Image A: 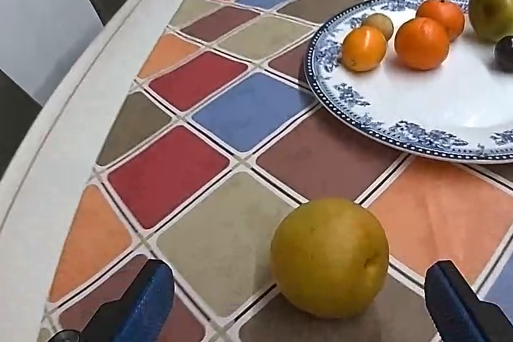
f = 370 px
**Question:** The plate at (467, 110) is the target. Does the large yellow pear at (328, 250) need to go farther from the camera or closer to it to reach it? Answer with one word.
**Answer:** farther

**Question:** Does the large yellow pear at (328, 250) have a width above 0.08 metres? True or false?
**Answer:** False

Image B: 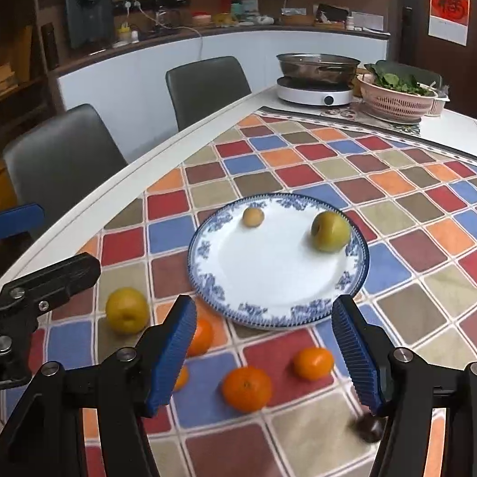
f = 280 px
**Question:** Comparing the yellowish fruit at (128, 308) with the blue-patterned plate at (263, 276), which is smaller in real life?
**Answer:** yellowish fruit

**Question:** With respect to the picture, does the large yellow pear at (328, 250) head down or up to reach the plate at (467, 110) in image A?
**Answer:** up

